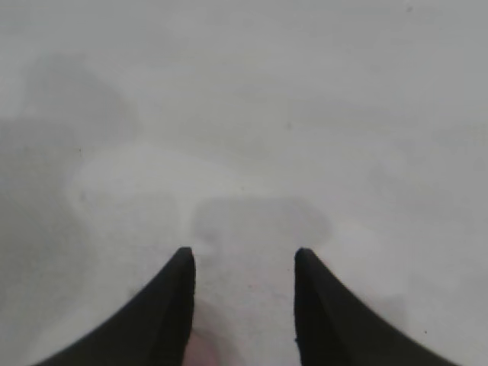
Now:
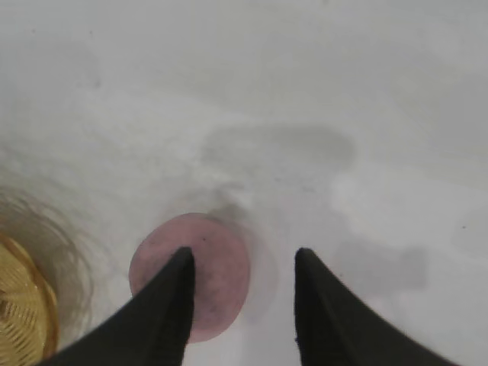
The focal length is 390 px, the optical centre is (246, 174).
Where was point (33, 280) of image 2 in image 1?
out of view
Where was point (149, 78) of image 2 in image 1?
[131, 191]
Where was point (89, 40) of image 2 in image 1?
[77, 157]
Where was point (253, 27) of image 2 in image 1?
[226, 147]
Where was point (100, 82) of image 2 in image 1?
[84, 196]
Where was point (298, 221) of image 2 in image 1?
[271, 329]
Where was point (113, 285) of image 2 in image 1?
out of view
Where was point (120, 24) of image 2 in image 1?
[106, 143]
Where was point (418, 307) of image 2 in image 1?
out of view
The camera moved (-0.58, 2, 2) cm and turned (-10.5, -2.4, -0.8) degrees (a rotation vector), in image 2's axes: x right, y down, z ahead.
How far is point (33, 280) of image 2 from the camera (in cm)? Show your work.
Same point in image 1: out of view, so can't triangulate
Depth ~ 21.0 cm
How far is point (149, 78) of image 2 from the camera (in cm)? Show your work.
Same point in image 1: (131, 191)
Lens distortion: small
Without the rotation = (131, 191) rotated by (10.5, 2.4, 0.8) degrees = (148, 118)
Parallax in y = 118 - 78 = 40 px
Pixels from centre = 118 - 174 = -56 px
Depth = (focal length * move down - pixels from centre * move ahead) / parallax = (390 * 2 - (-56) * 2) / 40 = (780 - (-112)) / 40 = 892 / 40 = 22.3 cm
